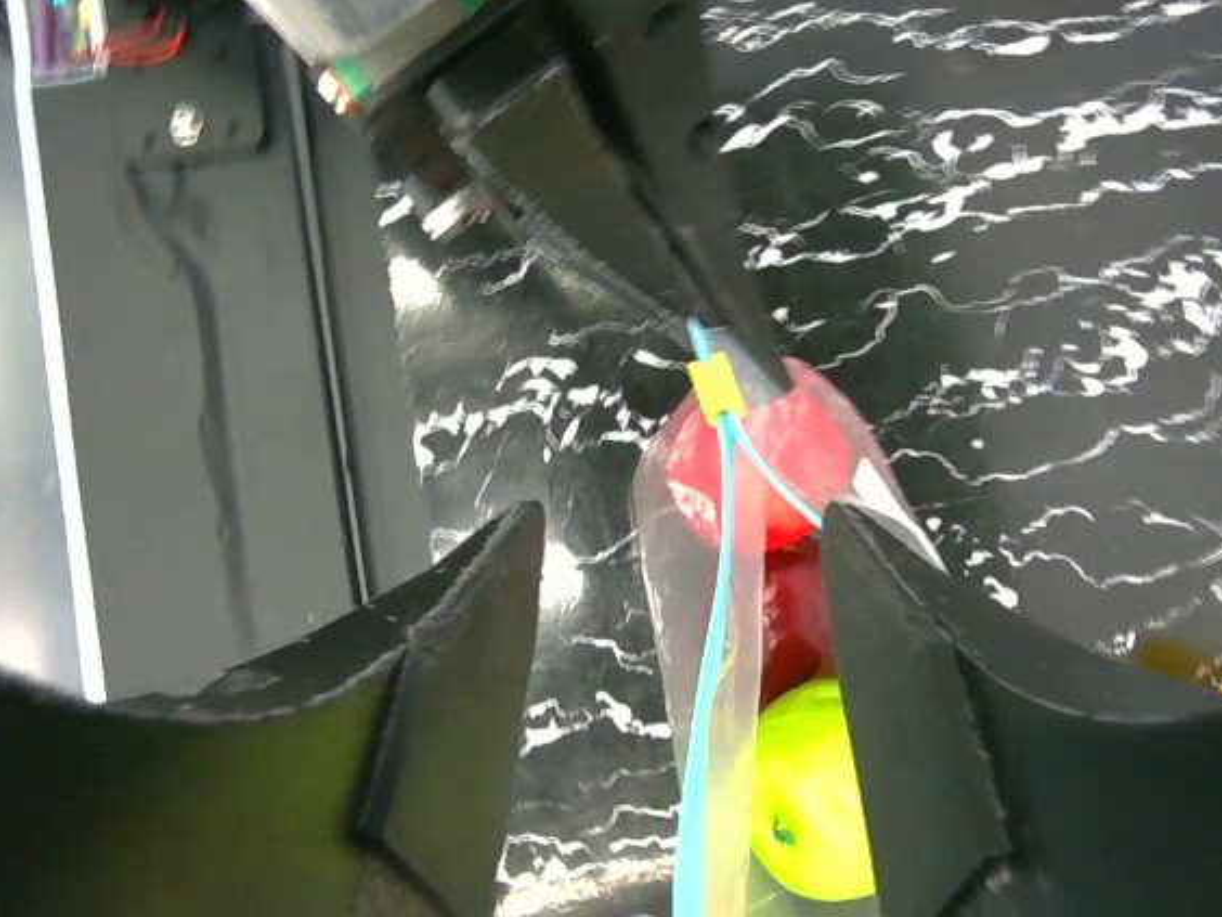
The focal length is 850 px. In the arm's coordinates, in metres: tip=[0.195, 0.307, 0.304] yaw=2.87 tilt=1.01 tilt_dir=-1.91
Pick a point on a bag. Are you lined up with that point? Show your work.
Bag: pixel (796, 428)
Going straight down, the gripper lands at: (629, 518)
Gap right in the picture ≈ 0.040 m
Gap up in the picture ≈ 0.025 m
Picture right, in the arm's axes = (cos(yaw), sin(yaw)) = (cos(2.87), sin(2.87)) = (-0.963, 0.268)
Picture up, in the arm's axes = (-sin(yaw), cos(yaw)) = (-0.268, -0.963)
Move = gap right * picture right + gap up * picture up = 0.040 * (-0.963, 0.268) + 0.025 * (-0.268, -0.963) = (-0.045, -0.013) m
Target = tip + move = (0.195, 0.307) + (-0.045, -0.013) = (0.150, 0.294) m
Distance to move = sqrt((-0.045)^2 + (-0.013)^2) = 0.047 m
Lined up (within 0.02 m)? 0.047 >= 0.02, so no
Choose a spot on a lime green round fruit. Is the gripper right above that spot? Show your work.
Lime green round fruit: pixel (809, 842)
Going straight down, the gripper lands at: (629, 518)
Gap right in the picture ≈ 0.061 m
Gap up in the picture ≈ -0.117 m
Picture right, in the arm's axes = (cos(yaw), sin(yaw)) = (cos(2.87), sin(2.87)) = (-0.963, 0.268)
Picture up, in the arm's axes = (-sin(yaw), cos(yaw)) = (-0.268, -0.963)
Move = gap right * picture right + gap up * picture up = 0.061 * (-0.963, 0.268) + (-0.117) * (-0.268, -0.963) = (-0.027, 0.129) m
Target = tip + move = (0.195, 0.307) + (-0.027, 0.129) = (0.168, 0.436) m
Distance to move = sqrt((-0.027)^2 + 0.129^2) = 0.132 m
Lined up (within 0.02 m)? 0.132 >= 0.02, so no
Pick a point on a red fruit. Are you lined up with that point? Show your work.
Red fruit: pixel (796, 597)
Going straight down, the gripper lands at: (629, 518)
Gap right in the picture ≈ 0.077 m
Gap up in the picture ≈ -0.037 m
Picture right, in the arm's axes = (cos(yaw), sin(yaw)) = (cos(2.87), sin(2.87)) = (-0.963, 0.268)
Picture up, in the arm's axes = (-sin(yaw), cos(yaw)) = (-0.268, -0.963)
Move = gap right * picture right + gap up * picture up = 0.077 * (-0.963, 0.268) + (-0.037) * (-0.268, -0.963) = (-0.064, 0.056) m
Target = tip + move = (0.195, 0.307) + (-0.064, 0.056) = (0.131, 0.363) m
Distance to move = sqrt((-0.064)^2 + 0.056^2) = 0.085 m
Lined up (within 0.02 m)? 0.085 >= 0.02, so no
